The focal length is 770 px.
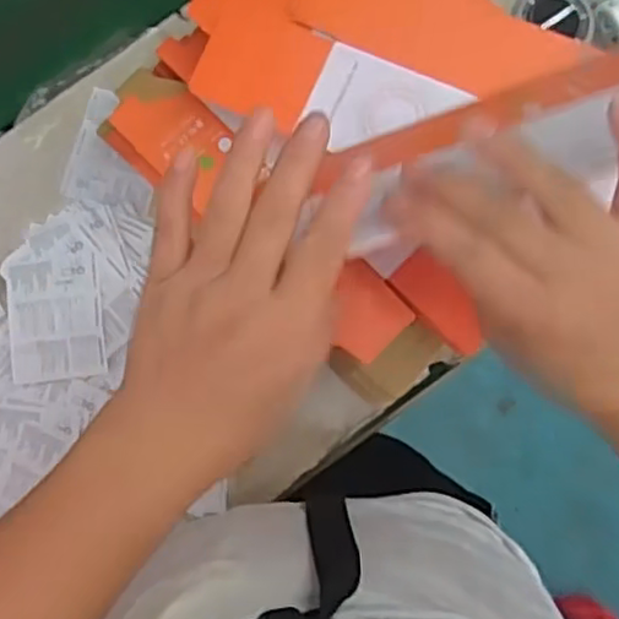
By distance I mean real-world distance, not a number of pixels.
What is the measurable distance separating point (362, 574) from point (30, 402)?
283 millimetres

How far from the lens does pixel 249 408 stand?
1.049 feet

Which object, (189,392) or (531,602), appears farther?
(531,602)

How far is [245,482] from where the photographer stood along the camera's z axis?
22.19 inches

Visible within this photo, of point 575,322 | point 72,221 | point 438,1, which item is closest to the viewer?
point 575,322

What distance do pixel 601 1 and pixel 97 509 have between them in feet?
1.631

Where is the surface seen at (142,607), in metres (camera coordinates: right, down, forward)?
(-0.086, 0.149, 0.404)

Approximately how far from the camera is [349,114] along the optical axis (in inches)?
17.39

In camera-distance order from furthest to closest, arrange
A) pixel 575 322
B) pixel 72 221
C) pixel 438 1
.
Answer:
pixel 72 221, pixel 438 1, pixel 575 322

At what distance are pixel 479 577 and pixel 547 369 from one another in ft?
0.634

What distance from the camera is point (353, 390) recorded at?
561 millimetres

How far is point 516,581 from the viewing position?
1.600 ft

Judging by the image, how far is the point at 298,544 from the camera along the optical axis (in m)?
0.431

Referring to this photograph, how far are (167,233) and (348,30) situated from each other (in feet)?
0.644

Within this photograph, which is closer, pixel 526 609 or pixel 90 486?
pixel 90 486

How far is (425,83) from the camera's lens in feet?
1.430

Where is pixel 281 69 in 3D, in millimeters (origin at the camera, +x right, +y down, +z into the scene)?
(-17, -140, 440)

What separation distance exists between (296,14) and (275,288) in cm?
20.8

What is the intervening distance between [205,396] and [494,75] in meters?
0.252

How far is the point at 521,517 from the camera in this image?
132.8cm

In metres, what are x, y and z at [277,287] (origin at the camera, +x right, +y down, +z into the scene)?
(-0.014, -0.010, 0.315)

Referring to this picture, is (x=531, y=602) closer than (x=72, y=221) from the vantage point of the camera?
Yes

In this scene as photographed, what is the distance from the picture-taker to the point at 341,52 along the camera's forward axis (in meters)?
0.442
